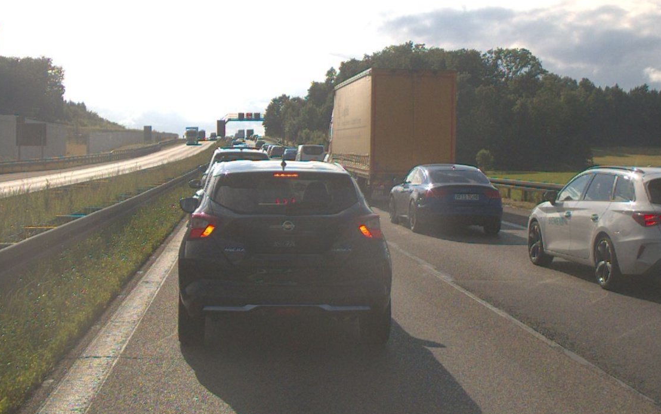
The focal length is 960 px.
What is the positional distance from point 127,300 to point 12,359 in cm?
381

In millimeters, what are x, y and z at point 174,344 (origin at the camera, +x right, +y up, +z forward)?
(-1276, -1069, 7905)

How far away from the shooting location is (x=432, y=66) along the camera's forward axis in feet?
93.7

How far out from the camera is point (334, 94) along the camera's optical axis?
3803 centimetres

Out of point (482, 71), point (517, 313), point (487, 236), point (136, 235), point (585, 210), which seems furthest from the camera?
point (482, 71)

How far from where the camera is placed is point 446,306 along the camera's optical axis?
1008 centimetres

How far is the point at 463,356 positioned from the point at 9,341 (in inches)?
134

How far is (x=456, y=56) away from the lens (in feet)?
93.8

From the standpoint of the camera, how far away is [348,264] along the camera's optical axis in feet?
24.8

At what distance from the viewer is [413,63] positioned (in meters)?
28.6

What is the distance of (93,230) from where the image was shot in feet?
41.8

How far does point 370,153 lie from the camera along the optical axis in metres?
28.8

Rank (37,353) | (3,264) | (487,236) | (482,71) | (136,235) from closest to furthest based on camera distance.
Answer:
(37,353), (3,264), (136,235), (487,236), (482,71)

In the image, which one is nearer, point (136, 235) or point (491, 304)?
point (491, 304)

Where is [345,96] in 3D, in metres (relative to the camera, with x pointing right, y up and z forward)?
(0.53, 3.82, 34.94)

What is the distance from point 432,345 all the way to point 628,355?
152 centimetres

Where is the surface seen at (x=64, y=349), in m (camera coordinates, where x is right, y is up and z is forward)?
(-2.06, -1.05, 7.44)

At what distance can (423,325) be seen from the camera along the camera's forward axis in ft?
28.8

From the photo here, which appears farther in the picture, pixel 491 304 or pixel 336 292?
pixel 491 304

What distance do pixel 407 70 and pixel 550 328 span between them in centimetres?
2026

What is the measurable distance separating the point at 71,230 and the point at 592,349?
233 inches

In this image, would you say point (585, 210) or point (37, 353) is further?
point (585, 210)

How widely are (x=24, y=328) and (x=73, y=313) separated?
159 cm
